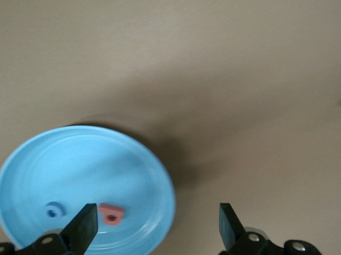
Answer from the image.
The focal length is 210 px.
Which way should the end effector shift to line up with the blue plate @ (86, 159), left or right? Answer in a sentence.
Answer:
To grasp the blue plate @ (86, 159), the jaws have to slide left.
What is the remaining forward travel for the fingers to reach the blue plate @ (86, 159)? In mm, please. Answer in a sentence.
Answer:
Along the gripper's pointing direction, the blue plate @ (86, 159) lies ahead of the fingertips by 78 millimeters.
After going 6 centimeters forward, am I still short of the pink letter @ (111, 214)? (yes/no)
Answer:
yes
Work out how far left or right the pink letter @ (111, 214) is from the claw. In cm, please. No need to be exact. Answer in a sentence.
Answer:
To be in line with the pink letter @ (111, 214), the fingertips should slide 7 centimeters to the left.
